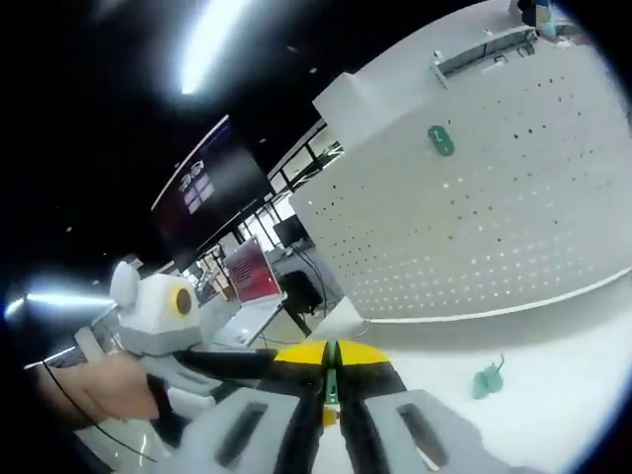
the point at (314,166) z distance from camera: 415.7cm
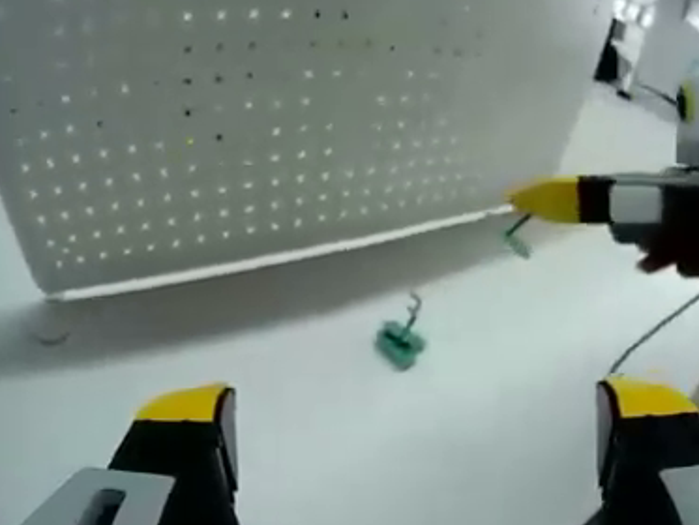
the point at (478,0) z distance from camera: 31.2cm
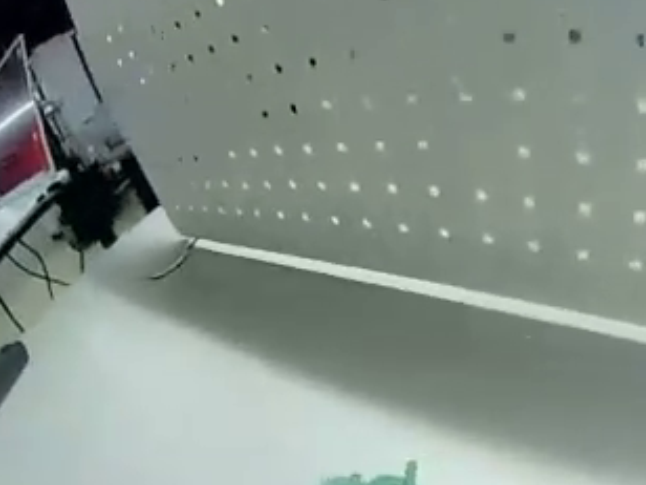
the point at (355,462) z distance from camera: 19.1cm
